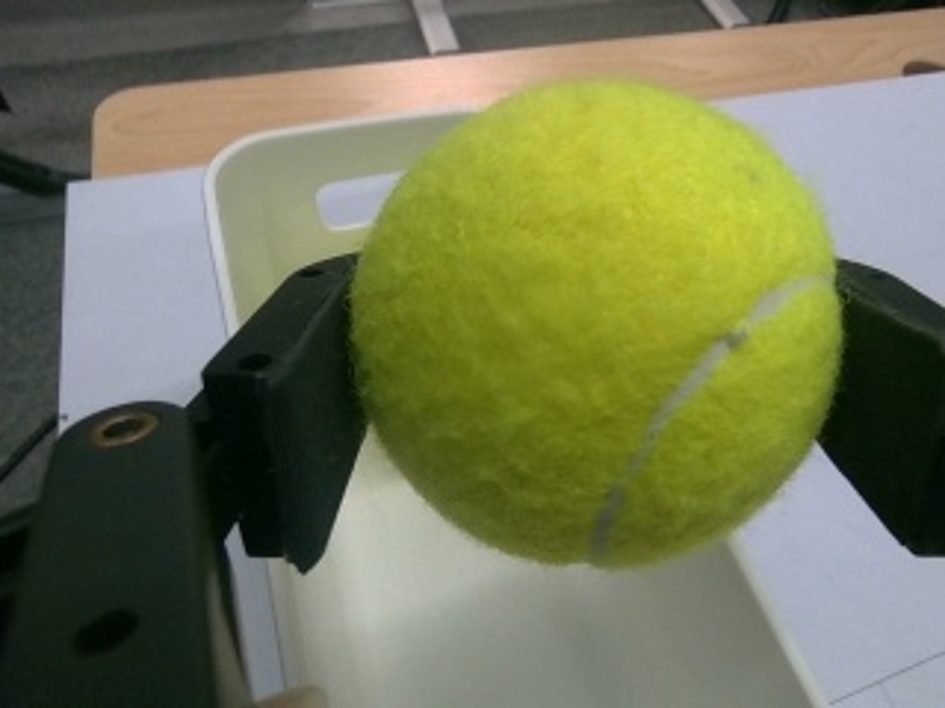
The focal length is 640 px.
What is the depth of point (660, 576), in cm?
17.6
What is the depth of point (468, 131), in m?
0.068
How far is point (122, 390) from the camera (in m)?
0.242
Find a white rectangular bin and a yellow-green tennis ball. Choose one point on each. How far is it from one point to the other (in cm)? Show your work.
White rectangular bin: pixel (273, 190), depth: about 20.8 cm
Yellow-green tennis ball: pixel (598, 317), depth: about 5.8 cm
Offset across the image: about 10.5 cm
Depth offset = 20.8 - 5.8 = 15.0 cm
Distance = sqrt(offset across the image^2 + depth offset^2) = sqrt(10.5^2 + 15.0^2) = 18.3 cm
